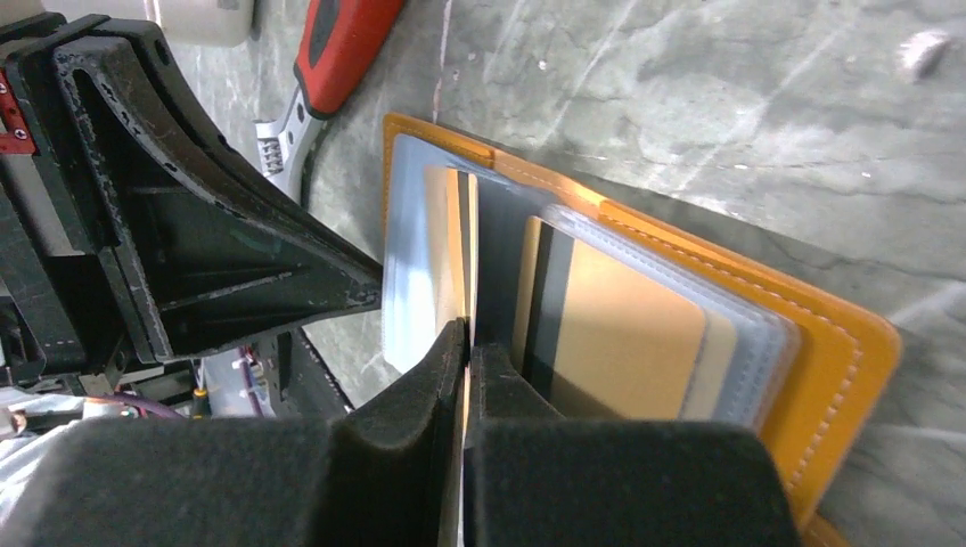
<question>Is the red handle right of the gripper or left of it?</question>
<answer>left</answer>
<question>What is the depth gap between the gripper fingertips and the red handle, along the approach direction only? Roughly is fine.</question>
<answer>3 in</answer>
